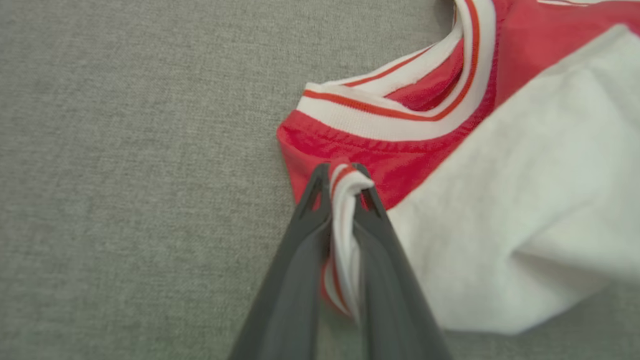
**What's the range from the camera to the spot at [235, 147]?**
0.122 m.

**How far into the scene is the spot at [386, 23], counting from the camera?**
About 0.172 m.

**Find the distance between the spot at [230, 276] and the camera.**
0.104 m or so.

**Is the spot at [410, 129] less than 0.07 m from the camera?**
No

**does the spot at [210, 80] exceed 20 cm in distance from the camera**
No

